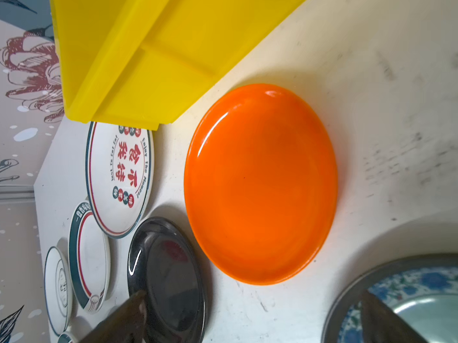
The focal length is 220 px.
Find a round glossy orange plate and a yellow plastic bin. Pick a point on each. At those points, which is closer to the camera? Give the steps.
Round glossy orange plate: pixel (262, 182), depth ≈ 18.5 cm
Yellow plastic bin: pixel (147, 46), depth ≈ 15.4 cm
Comparison: 15.4 < 18.5
Answer: yellow plastic bin
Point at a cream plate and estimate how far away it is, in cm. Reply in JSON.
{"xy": [119, 147], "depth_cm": 33.6}
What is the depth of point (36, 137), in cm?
55.8
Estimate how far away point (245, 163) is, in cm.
19.6
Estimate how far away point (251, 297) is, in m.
0.20
